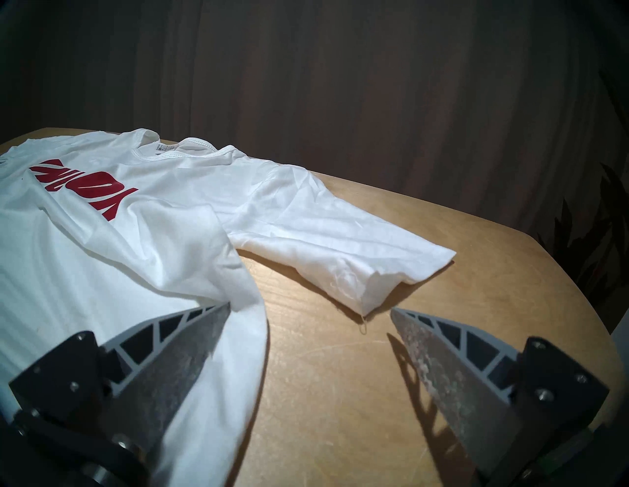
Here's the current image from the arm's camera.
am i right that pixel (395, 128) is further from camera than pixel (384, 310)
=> yes
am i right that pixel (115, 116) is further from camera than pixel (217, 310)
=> yes
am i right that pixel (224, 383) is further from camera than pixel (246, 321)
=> no
